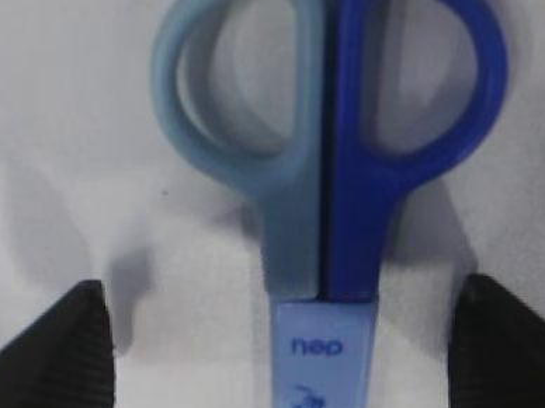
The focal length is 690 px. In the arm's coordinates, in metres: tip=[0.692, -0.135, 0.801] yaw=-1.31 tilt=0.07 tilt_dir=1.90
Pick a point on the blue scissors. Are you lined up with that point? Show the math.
Blue scissors: at (323, 223)
Where the gripper would land: (277, 297)
Error right in the picture ≈ 0.008 m
Error up in the picture ≈ 0.017 m
Picture right, in the arm's axes = (cos(yaw), sin(yaw)) = (cos(-1.31), sin(-1.31)) = (0.258, -0.966)
Picture up, in the arm's axes = (-sin(yaw), cos(yaw)) = (0.966, 0.258)
Move = error right × picture right + error up × picture up = 0.008 × (0.258, -0.966) + 0.017 × (0.966, 0.258) = (0.018, -0.003) m
Goal = tip + move = (0.692, -0.135) + (0.018, -0.003) = (0.710, -0.138) m
Length of the move = √(0.018² + (-0.003)²) = 0.018 m
Lined up (within 0.02 m)? 0.018 < 0.02, so yes
